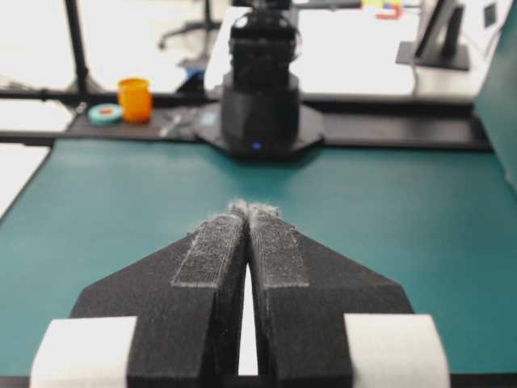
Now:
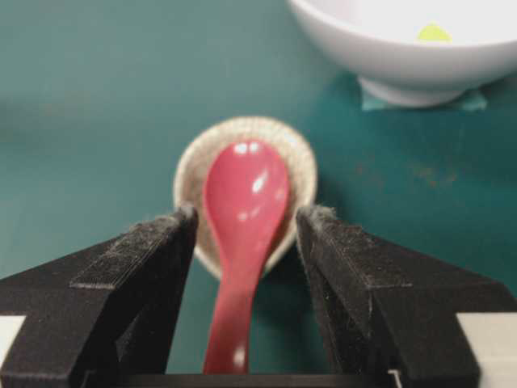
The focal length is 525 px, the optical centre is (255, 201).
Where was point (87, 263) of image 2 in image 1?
on the gripper
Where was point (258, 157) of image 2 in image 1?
out of view
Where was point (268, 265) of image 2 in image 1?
out of view
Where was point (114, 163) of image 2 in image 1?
out of view
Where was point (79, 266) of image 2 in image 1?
on the gripper
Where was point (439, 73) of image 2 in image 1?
out of view
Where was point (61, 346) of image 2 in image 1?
on the gripper
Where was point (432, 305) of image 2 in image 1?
on the gripper
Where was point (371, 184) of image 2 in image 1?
out of view
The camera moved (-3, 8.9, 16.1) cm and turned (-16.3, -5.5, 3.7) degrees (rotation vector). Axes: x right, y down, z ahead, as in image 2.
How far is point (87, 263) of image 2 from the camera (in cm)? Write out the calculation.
Match in image 1: it moves with the camera, so can't triangulate
Depth by eye: about 10.4 cm
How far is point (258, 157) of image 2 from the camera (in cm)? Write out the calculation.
Match in image 1: out of view, so can't triangulate
Depth by eye: about 24.6 cm
